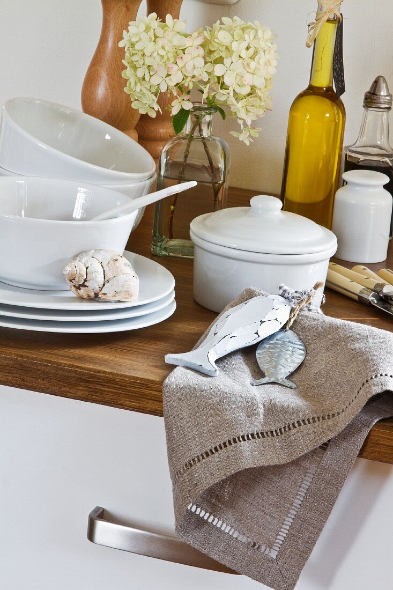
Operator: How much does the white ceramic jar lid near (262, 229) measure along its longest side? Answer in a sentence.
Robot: It's about 5.5 in long.
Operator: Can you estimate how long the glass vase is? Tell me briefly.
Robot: Looks like 6.8 in.
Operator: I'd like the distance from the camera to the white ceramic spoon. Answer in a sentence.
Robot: That's 34.2 in.
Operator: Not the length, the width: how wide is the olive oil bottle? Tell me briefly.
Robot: Approximately 2.6 in.
